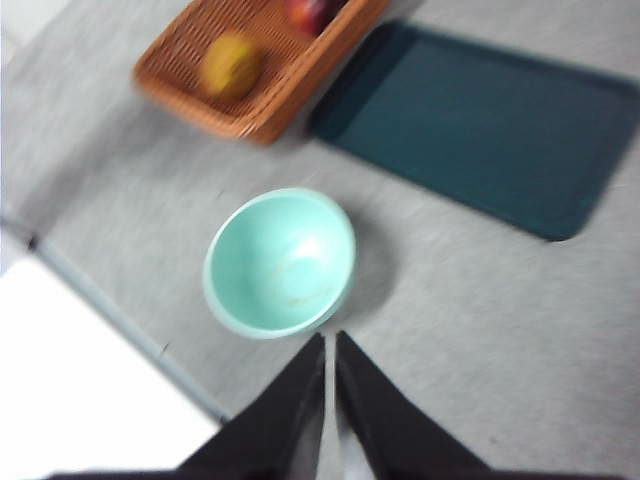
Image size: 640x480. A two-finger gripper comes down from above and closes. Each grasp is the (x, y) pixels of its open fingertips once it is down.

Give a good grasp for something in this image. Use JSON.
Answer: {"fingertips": [[248, 360], [282, 294]]}

